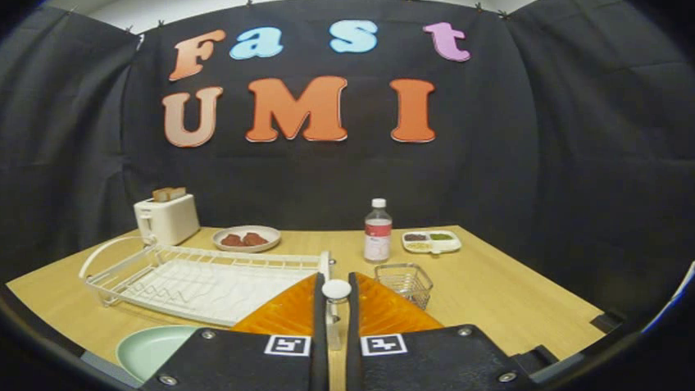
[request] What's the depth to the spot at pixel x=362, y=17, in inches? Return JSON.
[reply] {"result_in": 27.9}
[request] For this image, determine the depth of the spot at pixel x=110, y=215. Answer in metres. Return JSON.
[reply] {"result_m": 0.612}
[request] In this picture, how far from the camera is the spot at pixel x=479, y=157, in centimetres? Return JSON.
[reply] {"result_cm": 81.6}
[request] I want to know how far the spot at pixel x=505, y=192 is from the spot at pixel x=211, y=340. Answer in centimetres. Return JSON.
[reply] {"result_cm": 105.2}
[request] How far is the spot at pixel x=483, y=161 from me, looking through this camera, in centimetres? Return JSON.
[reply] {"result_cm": 81.9}
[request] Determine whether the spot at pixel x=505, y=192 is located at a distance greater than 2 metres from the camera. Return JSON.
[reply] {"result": false}
